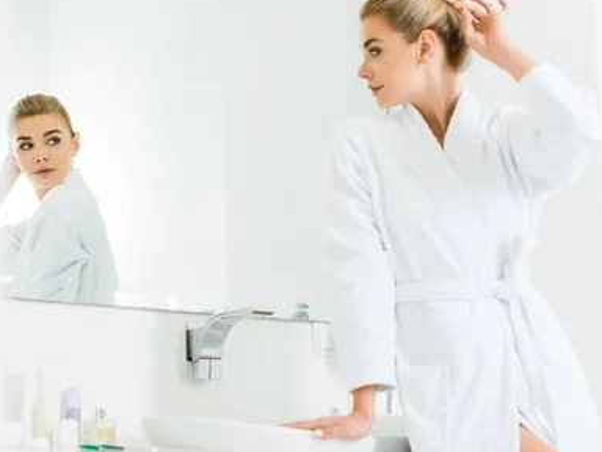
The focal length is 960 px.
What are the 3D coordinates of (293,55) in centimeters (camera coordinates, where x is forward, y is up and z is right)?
(234, 42, -2)

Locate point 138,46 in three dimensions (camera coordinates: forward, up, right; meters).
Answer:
(1.95, 0.37, -0.33)

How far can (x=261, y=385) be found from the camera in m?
2.09

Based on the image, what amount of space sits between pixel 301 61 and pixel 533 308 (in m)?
0.91

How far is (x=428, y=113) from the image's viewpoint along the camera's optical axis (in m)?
1.94

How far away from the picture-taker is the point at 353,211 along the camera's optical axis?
5.98 feet

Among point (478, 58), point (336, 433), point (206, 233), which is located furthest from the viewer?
point (478, 58)

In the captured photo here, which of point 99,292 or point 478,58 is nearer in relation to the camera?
point 99,292

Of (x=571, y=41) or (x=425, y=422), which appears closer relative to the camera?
(x=425, y=422)

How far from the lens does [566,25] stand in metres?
2.21

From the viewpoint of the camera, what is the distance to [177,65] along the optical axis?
2.02 meters

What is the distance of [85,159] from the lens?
1819 mm

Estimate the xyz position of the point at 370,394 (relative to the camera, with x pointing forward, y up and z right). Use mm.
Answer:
(1709, -297, 122)

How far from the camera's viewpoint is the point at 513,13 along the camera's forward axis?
2.31m

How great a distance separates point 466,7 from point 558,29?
1.52ft

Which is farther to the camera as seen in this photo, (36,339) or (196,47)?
(196,47)

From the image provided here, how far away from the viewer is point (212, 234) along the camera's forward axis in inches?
80.3

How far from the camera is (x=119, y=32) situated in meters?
1.91

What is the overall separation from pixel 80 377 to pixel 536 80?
97 centimetres

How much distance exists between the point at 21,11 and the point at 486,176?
93 centimetres

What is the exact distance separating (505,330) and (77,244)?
2.63ft

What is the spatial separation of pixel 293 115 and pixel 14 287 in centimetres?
89

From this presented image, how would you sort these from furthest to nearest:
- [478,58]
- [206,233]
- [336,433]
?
[478,58] → [206,233] → [336,433]
